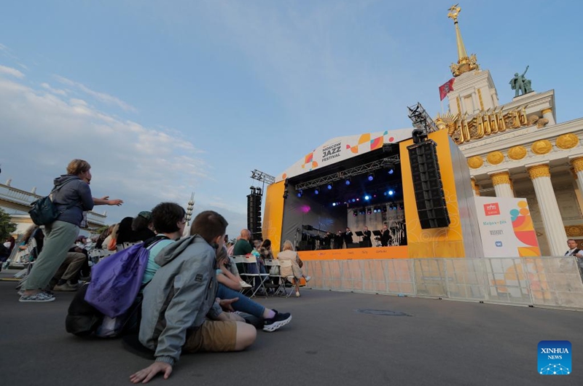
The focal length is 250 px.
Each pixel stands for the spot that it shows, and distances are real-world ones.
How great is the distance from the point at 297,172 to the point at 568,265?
1035 cm

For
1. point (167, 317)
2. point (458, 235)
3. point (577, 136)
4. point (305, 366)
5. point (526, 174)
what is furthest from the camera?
point (526, 174)

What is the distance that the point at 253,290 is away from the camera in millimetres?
5738

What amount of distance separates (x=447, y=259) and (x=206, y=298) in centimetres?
772

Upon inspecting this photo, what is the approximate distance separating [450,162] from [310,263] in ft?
21.8

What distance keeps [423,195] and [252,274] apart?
22.7 feet

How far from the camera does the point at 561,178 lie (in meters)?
18.5

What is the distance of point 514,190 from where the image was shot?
19984mm

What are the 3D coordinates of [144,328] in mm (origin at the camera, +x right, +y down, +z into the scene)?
(-877, 812, 1515)

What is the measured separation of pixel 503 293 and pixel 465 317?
3.61 m

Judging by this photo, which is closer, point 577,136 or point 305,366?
point 305,366

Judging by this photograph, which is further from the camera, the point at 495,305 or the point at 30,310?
the point at 495,305

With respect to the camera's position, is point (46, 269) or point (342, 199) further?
point (342, 199)

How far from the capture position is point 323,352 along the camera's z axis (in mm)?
1877

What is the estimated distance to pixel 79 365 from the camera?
1.44 meters

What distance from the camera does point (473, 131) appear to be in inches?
778

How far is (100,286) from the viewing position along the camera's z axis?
166 cm

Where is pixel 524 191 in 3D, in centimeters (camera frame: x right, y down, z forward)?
(1810, -14, 1970)

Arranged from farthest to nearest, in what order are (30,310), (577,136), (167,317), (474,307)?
(577,136) > (474,307) > (30,310) > (167,317)

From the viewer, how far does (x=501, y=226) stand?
34.7 ft

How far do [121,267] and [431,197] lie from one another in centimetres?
943

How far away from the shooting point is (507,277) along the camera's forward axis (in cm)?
633

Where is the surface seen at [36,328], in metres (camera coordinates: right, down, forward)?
(-2.13, 1.13, 2.11)
